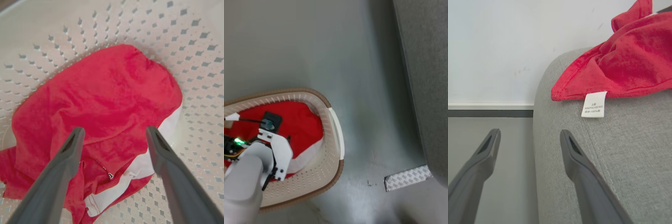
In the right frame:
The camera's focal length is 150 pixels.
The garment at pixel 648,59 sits 17.6 cm from the camera.
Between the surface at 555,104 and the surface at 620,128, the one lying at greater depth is the surface at 555,104.
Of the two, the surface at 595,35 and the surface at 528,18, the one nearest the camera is the surface at 528,18.
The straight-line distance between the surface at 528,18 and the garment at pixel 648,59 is 34.7 cm.
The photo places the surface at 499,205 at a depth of 36.0 cm.
